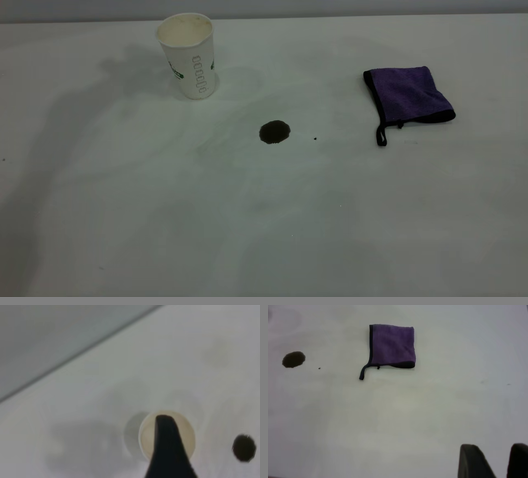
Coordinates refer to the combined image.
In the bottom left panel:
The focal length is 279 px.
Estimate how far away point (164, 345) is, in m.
0.58
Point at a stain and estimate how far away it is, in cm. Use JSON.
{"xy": [243, 447], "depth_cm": 53.6}
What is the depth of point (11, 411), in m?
0.54
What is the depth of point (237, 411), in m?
0.55
